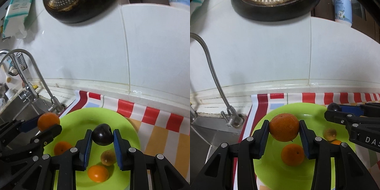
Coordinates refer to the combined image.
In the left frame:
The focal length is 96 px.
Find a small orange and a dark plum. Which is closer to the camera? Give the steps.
Small orange: at (62, 148), depth ≈ 15.5 cm
Dark plum: at (103, 136), depth ≈ 10.3 cm
Compare the depths: 10.3 < 15.5
Closer to the camera: dark plum
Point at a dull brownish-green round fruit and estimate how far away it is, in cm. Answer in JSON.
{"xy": [108, 157], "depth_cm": 14.0}
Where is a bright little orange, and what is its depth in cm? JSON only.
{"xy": [97, 173], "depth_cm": 12.0}
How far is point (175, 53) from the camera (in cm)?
11.3
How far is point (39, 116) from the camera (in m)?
0.141
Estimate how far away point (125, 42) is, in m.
0.153
